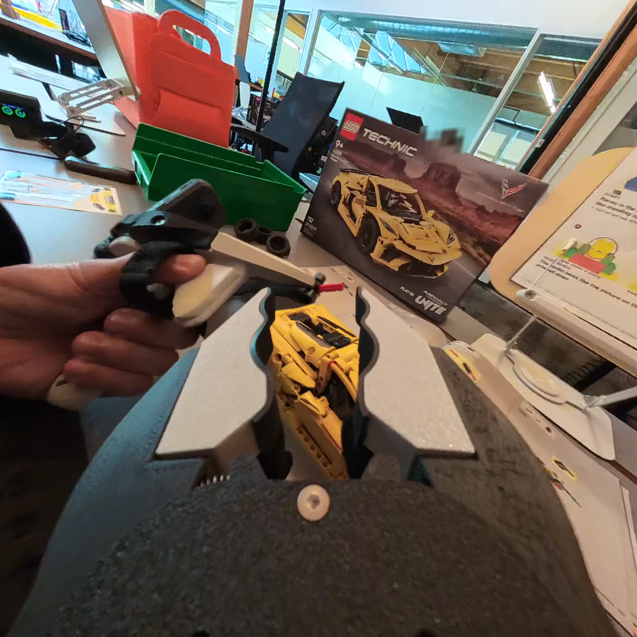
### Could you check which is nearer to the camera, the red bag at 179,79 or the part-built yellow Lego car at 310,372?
the part-built yellow Lego car

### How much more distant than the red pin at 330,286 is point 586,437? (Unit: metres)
~0.225 m

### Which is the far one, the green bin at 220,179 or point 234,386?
the green bin at 220,179

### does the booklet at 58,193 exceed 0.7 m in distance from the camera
no

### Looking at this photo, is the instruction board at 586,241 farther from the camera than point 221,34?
no

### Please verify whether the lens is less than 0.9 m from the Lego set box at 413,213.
yes

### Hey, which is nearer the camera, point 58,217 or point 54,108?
point 58,217

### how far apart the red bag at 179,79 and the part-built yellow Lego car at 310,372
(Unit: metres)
~0.993 m

